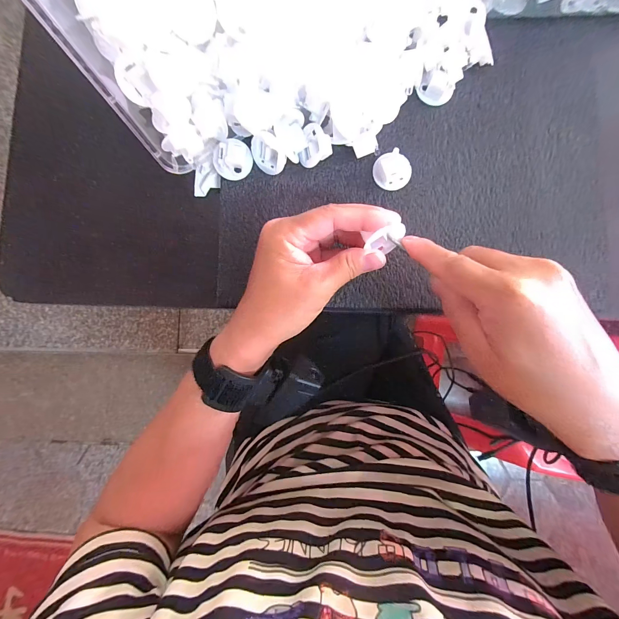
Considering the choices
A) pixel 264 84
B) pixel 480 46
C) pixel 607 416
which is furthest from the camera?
pixel 480 46

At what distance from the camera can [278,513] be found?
24.3 centimetres

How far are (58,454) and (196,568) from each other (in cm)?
108.2

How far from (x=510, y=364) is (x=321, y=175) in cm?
20.8

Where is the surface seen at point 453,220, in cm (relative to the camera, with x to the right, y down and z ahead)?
(12.6, -7.8, 26.4)

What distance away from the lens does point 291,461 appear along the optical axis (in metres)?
0.305

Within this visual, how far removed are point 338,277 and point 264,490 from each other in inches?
8.14

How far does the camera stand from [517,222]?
26.1 centimetres

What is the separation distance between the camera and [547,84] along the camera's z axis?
0.273 meters

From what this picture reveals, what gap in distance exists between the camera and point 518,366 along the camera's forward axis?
0.161 meters

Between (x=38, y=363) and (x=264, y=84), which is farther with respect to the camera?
(x=38, y=363)

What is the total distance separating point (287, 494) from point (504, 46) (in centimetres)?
45.1

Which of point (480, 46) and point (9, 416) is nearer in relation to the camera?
point (480, 46)

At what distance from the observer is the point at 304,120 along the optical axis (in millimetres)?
255

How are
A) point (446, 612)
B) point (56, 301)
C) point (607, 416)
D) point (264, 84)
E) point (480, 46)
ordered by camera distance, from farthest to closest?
1. point (56, 301)
2. point (480, 46)
3. point (264, 84)
4. point (446, 612)
5. point (607, 416)

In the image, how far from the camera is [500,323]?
0.534ft

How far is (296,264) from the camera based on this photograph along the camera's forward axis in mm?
202

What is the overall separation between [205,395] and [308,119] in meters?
0.240

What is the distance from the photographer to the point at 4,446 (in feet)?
3.125

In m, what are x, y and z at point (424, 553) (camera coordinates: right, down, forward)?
(0.080, 0.170, 0.209)

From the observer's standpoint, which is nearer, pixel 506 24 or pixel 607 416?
pixel 607 416

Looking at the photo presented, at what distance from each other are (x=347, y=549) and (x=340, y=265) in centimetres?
19.7

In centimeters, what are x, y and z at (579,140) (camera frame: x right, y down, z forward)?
(23.8, -14.9, 26.5)
